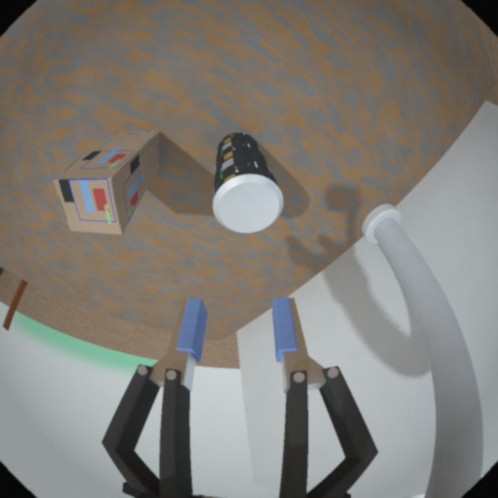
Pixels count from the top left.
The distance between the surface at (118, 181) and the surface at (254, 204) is 10.5 cm.
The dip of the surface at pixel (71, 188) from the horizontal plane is 0 degrees.
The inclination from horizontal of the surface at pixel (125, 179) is 90 degrees.
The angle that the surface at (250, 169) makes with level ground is 90 degrees.
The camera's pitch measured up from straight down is 46 degrees.
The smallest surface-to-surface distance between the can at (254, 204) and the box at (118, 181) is 7.5 cm.
